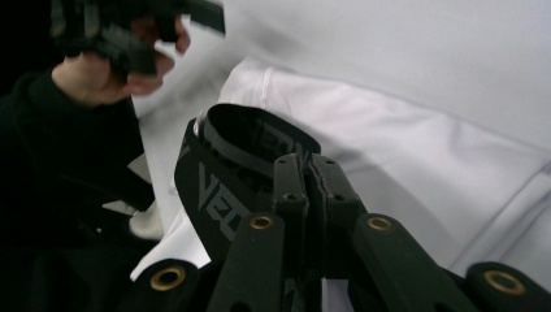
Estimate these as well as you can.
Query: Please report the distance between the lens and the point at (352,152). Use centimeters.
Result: roughly 18.0 centimeters
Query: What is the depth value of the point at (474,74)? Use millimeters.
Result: roughly 156 millimeters
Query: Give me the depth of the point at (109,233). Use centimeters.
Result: roughly 42.5 centimeters
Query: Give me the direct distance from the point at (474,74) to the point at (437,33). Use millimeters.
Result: roughly 43 millimeters
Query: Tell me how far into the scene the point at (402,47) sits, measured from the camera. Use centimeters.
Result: roughly 19.3 centimeters
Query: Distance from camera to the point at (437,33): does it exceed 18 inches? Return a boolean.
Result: false
